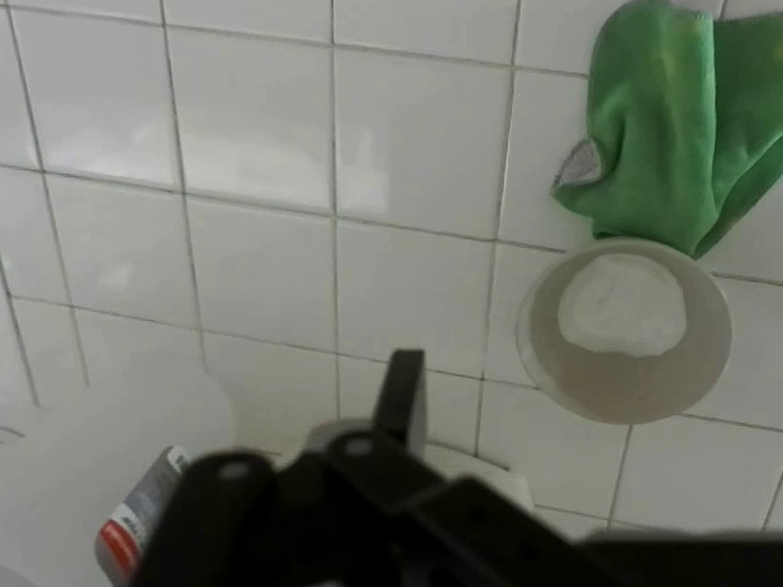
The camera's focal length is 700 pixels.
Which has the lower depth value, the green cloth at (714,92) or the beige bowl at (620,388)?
The green cloth
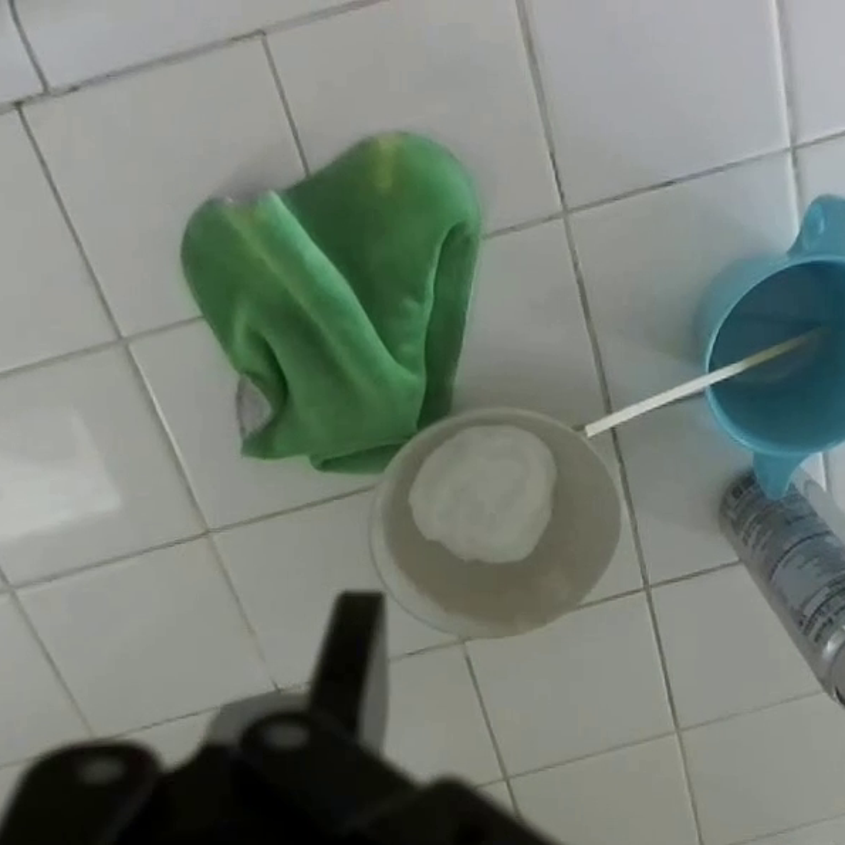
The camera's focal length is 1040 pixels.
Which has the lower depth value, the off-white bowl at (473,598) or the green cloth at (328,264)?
The green cloth
